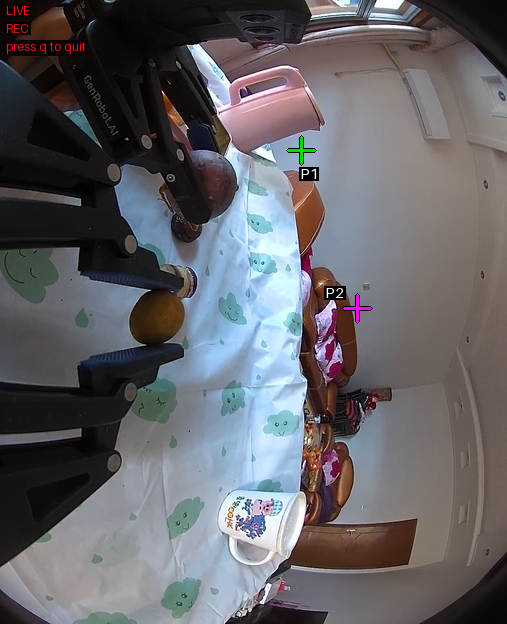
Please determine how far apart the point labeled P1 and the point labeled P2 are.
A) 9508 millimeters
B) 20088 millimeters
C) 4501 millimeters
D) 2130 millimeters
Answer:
D
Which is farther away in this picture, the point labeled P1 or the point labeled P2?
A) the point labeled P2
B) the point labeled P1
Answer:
A
